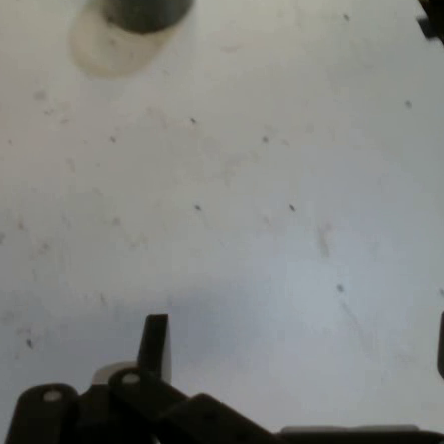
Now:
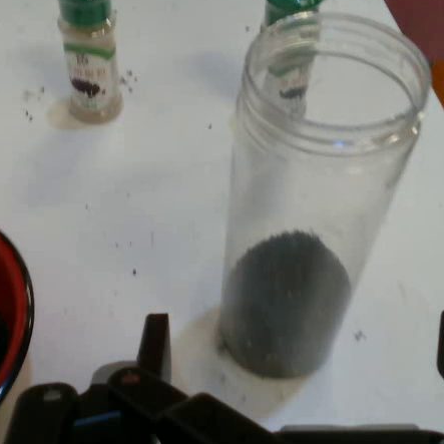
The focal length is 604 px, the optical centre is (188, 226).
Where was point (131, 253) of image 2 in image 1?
out of view
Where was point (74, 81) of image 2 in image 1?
out of view
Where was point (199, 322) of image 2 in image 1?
[92, 6]
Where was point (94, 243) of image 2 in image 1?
out of view
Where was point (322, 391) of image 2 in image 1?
[191, 34]
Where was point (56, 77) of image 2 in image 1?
out of view
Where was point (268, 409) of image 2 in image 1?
[152, 55]
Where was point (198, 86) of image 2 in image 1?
out of view
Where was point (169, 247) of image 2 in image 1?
out of view
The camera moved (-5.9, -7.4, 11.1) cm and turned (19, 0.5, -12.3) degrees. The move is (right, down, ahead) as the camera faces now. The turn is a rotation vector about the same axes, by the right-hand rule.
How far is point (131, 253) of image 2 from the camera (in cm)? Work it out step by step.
In image 1: out of view, so can't triangulate
Depth by eye ≈ 37.5 cm
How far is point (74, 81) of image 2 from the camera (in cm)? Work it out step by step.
In image 1: out of view, so can't triangulate
Depth by eye ≈ 42.2 cm
